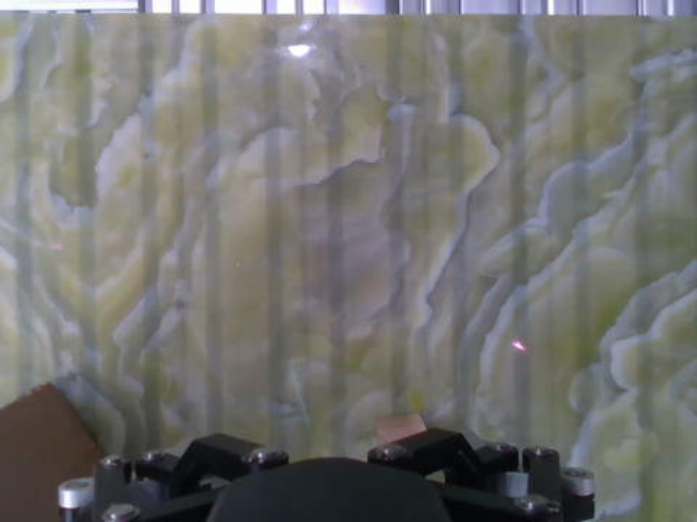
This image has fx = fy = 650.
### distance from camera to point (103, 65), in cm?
About 41.8 cm.

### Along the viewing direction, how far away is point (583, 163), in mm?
About 427 mm.

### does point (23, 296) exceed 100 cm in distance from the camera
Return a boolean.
false

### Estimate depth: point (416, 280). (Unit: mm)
Maybe 425 mm.

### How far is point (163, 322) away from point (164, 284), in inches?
Estimated: 1.0 in.

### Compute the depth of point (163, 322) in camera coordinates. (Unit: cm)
Maybe 42.1 cm.

